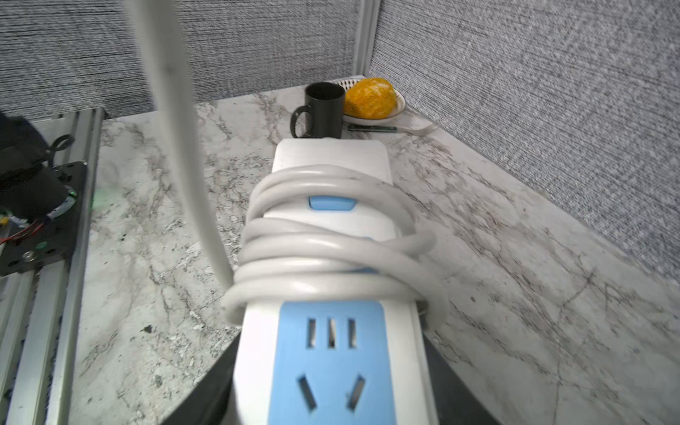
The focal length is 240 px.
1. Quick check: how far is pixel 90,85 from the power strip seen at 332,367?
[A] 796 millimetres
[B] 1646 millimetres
A
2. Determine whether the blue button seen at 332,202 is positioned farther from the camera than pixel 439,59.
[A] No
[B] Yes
A
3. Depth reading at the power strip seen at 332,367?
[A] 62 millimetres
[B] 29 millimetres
A
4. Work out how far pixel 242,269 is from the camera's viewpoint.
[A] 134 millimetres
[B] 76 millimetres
B
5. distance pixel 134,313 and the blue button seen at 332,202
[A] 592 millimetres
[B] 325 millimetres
B
